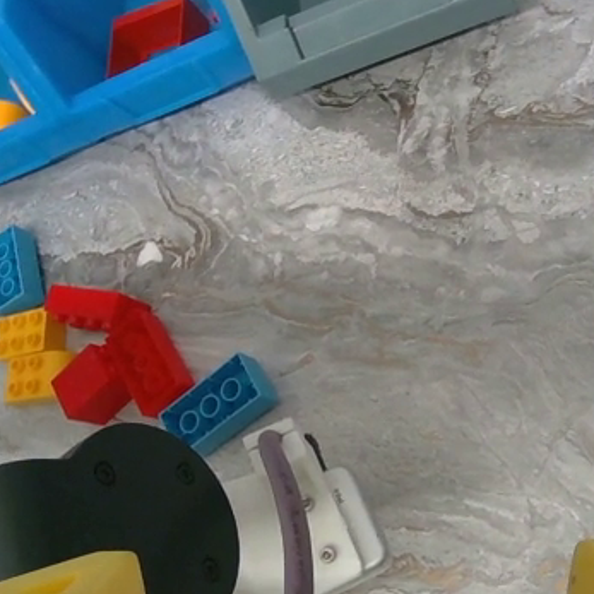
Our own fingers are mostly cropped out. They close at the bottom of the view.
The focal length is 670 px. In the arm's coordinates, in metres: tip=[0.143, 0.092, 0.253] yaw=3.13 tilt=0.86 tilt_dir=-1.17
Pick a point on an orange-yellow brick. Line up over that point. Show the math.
Orange-yellow brick: pixel (24, 332)
Spot straight below the gripper: (581, 552)
Error right in the picture ≈ -0.350 m
Error up in the picture ≈ 0.151 m
Picture right, in the arm's axes = (cos(yaw), sin(yaw)) = (cos(3.13), sin(3.13)) = (-1.000, 0.012)
Picture up, in the arm's axes = (-sin(yaw), cos(yaw)) = (-0.012, -1.000)
Move = error right × picture right + error up × picture up = -0.350 × (-1.000, 0.012) + 0.151 × (-0.012, -1.000) = (0.348, -0.155) m
Target = tip + move = (0.143, 0.092) + (0.348, -0.155) = (0.491, -0.063) m
Distance to move = √(0.348² + (-0.155)²) = 0.381 m
Lined up before the move (within 0.02 m)? 0.381 ≥ 0.02, so no
